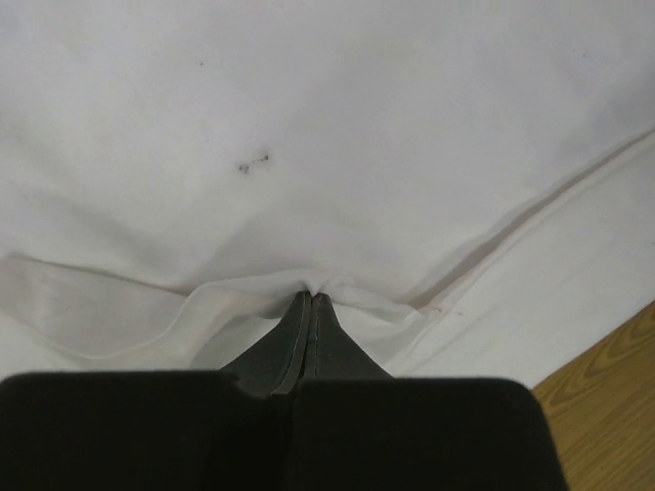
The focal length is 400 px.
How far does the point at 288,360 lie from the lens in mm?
84

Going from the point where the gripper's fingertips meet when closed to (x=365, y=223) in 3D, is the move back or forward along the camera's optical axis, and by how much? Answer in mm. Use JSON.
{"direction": "forward", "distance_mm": 59}

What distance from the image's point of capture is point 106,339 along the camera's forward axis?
19.1 cm

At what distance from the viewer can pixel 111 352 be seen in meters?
0.19

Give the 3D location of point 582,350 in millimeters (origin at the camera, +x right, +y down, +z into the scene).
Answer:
(165, 65, 258)

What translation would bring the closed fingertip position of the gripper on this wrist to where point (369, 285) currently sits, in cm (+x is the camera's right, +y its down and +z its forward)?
(2.8, 0.0, 6.7)

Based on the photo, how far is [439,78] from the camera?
0.20 meters

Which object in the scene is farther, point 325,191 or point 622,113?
point 622,113

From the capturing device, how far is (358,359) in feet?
0.28

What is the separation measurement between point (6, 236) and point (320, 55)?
6.34 inches

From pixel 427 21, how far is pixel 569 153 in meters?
0.11

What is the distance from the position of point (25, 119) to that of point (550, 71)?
25.0 cm

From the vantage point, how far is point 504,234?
227mm

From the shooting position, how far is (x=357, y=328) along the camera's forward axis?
0.21 m

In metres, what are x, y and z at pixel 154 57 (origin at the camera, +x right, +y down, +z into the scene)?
(-0.075, -0.082, 0.169)

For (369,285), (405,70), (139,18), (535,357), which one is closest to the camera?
(139,18)

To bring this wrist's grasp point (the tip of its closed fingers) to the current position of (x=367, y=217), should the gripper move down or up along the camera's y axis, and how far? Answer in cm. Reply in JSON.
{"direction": "up", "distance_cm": 3.6}

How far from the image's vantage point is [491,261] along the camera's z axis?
0.23m

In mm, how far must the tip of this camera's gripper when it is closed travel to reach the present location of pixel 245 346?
72

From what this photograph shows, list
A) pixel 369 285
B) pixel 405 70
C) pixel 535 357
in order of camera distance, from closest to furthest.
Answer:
pixel 405 70 < pixel 369 285 < pixel 535 357

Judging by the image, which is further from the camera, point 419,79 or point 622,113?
point 622,113

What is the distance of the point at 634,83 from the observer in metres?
0.22

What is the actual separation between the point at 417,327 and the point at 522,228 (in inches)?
3.30

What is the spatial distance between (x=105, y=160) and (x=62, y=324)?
8.0 cm

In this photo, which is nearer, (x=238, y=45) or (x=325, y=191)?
(x=238, y=45)

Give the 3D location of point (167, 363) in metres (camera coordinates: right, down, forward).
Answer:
(-0.082, 0.057, 0.199)

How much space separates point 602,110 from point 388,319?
0.550 ft
